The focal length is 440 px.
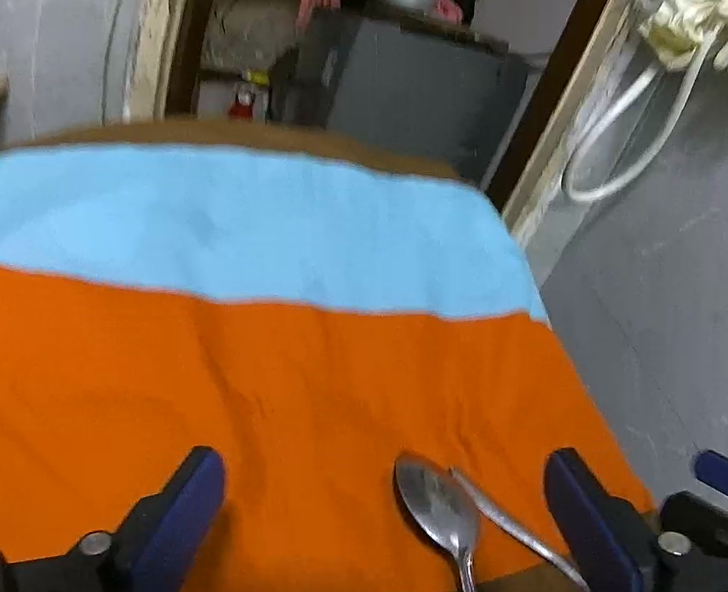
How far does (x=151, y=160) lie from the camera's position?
0.938ft

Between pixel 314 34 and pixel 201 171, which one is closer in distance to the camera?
pixel 201 171

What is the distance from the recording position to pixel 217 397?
0.583 feet

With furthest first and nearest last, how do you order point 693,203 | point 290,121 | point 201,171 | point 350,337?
1. point 290,121
2. point 693,203
3. point 201,171
4. point 350,337

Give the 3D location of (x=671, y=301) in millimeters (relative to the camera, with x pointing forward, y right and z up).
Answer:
(617, 519, 1)

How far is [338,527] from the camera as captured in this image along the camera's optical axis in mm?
151

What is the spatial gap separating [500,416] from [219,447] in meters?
0.145

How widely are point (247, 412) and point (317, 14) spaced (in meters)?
1.345

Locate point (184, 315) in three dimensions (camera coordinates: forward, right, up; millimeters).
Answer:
(204, -88, -8)

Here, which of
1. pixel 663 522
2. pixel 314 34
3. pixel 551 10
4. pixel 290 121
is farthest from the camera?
pixel 290 121

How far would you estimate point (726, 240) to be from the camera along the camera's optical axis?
1.703 ft

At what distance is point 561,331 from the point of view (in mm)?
878

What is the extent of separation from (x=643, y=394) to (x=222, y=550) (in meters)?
0.759

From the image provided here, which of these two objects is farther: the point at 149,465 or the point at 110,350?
the point at 110,350

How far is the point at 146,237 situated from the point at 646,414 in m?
0.778

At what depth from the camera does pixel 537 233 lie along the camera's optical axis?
2.821 ft

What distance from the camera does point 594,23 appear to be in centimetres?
62.3

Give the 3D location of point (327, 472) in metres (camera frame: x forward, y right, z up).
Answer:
(0.169, -0.015, -0.071)

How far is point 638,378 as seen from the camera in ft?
2.198

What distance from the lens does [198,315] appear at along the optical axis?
0.208 m

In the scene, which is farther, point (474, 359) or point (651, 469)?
point (651, 469)

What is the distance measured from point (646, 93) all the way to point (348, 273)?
731mm

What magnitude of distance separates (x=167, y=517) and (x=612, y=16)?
898mm
